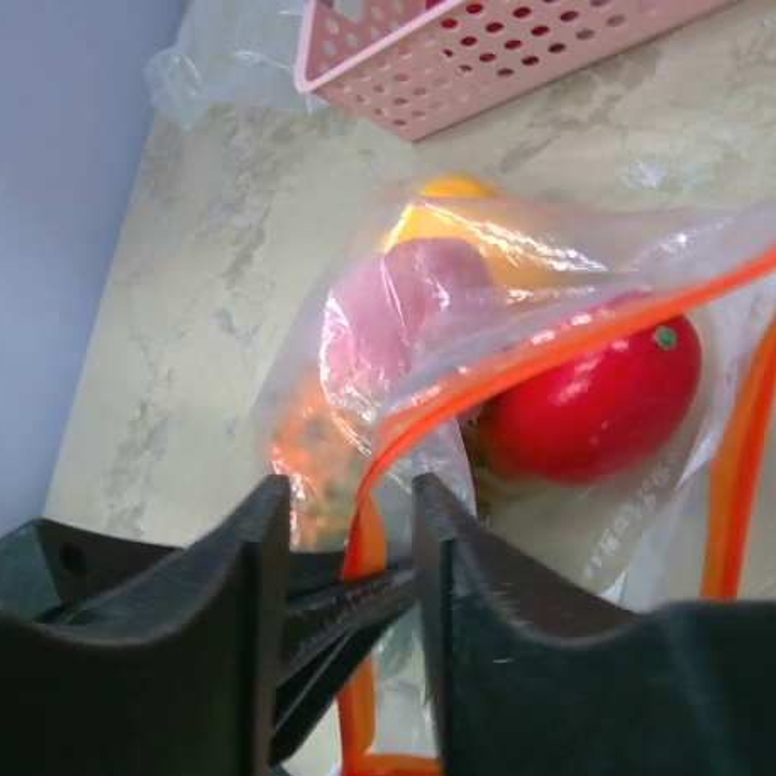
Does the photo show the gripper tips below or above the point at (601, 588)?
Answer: above
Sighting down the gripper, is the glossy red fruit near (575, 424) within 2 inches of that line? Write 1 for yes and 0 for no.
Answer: 0
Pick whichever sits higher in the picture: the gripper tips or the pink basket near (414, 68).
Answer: the pink basket near (414, 68)
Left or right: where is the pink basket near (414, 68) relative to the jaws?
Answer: right
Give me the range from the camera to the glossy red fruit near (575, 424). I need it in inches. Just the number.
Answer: 9.0
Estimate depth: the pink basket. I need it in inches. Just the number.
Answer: 13.5
